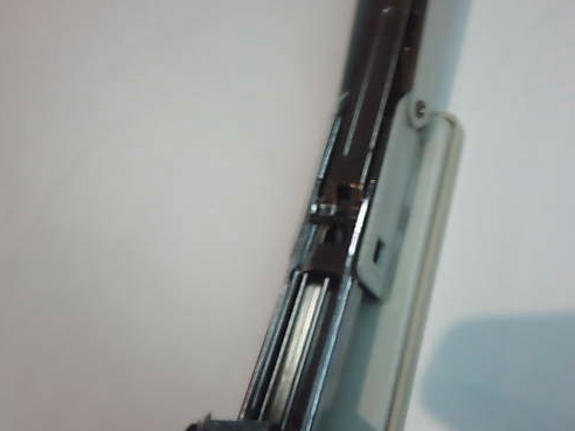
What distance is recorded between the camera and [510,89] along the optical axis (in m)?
0.151

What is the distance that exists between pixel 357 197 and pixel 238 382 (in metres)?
0.065

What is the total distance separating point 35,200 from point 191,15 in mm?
102

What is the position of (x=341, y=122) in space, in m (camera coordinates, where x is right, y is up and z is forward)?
(0.014, 0.024, 0.135)

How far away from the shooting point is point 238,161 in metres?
0.184

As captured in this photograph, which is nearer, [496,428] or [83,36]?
[496,428]

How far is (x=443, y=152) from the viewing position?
0.147m

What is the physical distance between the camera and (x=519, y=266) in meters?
0.131

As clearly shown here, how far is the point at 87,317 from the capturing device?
0.185 meters

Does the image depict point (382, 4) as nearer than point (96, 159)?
Yes

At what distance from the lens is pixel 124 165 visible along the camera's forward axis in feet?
0.685

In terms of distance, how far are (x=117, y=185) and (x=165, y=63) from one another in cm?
5.6

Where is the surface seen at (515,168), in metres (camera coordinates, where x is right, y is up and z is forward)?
(0.060, 0.012, 0.141)

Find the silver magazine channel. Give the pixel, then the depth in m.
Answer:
(305, 348), 0.117 m

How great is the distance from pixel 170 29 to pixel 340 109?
124mm

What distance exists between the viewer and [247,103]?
7.61 inches

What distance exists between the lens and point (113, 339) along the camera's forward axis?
0.579 ft

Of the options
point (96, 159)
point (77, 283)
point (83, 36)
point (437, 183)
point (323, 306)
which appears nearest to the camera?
point (323, 306)
